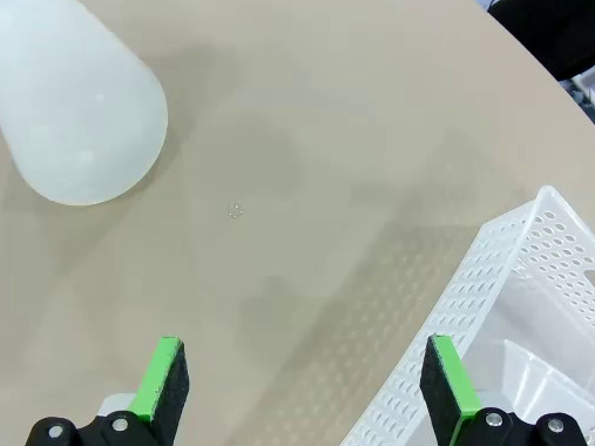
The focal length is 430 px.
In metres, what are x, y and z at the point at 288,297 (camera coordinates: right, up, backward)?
(-0.006, -0.046, -0.262)

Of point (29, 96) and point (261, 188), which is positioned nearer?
point (29, 96)

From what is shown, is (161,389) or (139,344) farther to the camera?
(139,344)

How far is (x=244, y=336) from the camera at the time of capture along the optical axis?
254mm

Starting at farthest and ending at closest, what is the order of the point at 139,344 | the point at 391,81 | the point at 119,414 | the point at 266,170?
1. the point at 391,81
2. the point at 266,170
3. the point at 139,344
4. the point at 119,414

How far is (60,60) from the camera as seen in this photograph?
13.6cm

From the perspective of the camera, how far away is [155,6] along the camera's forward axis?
270 mm

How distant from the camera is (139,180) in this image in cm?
24.7

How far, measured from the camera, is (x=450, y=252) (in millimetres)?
287

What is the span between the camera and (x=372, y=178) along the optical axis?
11.13 inches

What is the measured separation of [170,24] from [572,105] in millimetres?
360

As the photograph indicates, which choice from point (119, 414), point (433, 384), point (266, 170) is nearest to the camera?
point (119, 414)

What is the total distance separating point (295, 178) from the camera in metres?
0.272

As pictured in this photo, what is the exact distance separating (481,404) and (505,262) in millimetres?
139

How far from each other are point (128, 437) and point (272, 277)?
0.580 ft

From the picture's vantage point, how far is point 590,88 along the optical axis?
1491mm

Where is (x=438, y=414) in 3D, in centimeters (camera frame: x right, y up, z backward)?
(4.4, -5.9, -11.8)

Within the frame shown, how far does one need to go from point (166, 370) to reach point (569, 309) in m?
0.322

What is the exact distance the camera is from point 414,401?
212 millimetres

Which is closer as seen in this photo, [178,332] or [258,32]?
[178,332]

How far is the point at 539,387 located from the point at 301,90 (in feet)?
0.973

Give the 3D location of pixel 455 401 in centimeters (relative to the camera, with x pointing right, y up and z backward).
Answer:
(4.4, -5.0, -10.5)

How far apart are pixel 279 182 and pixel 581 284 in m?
0.236
